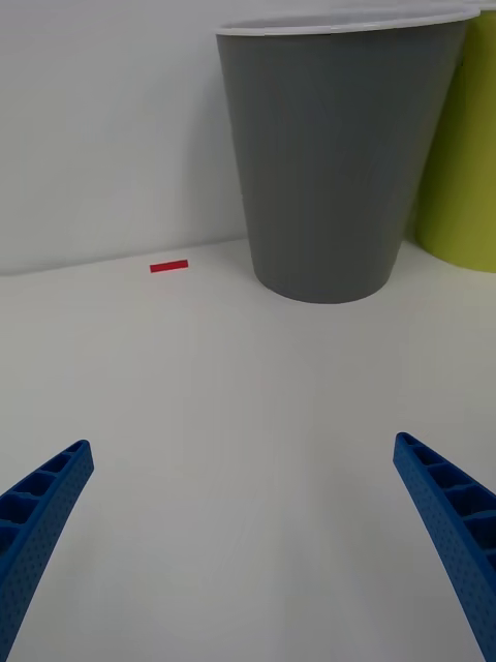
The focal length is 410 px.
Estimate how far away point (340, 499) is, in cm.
25.0
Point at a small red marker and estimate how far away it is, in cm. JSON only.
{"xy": [178, 263], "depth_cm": 49.1}
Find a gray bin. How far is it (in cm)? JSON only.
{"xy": [331, 143], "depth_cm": 30.2}
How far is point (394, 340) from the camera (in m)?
0.36
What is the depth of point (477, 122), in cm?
36.6
